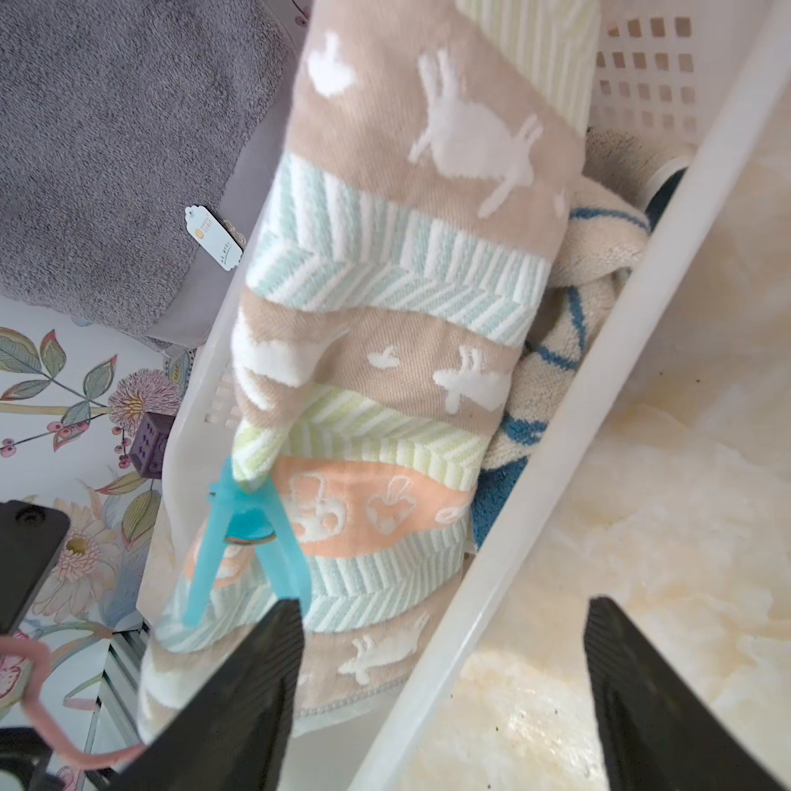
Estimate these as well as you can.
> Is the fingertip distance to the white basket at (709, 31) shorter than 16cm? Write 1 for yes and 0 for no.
0
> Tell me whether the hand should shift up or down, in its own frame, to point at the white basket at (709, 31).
up
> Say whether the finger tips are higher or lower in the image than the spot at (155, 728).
higher
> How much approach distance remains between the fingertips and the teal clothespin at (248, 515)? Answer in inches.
1.4in
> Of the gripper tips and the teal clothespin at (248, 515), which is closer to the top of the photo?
the teal clothespin at (248, 515)
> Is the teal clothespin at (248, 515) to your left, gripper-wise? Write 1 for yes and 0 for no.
1
